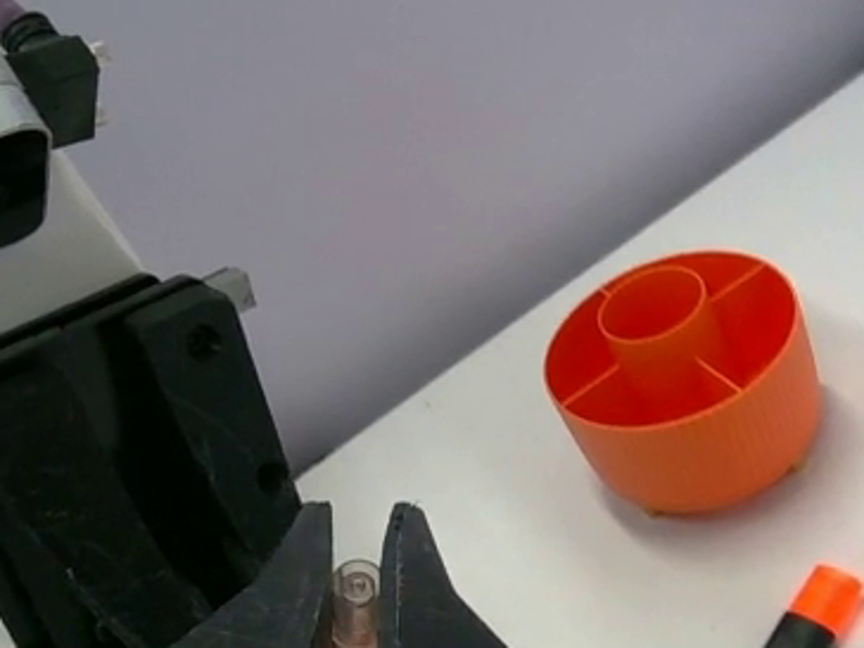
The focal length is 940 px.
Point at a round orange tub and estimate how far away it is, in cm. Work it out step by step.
Position in the image: (682, 373)
Edges: (577, 440), (804, 327)
Size in the image = √((804 − 577)² + (440 − 327)²) = 254 px
Actual size ≈ 13.6 cm
Distance = focal length × actual size ÷ size in the image = 940 × 13.6 ÷ 254 = 50.3 cm
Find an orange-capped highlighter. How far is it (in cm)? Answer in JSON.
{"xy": [824, 606], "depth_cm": 46.5}
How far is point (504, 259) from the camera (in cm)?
81.3
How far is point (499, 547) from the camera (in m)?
0.618
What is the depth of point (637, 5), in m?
0.752
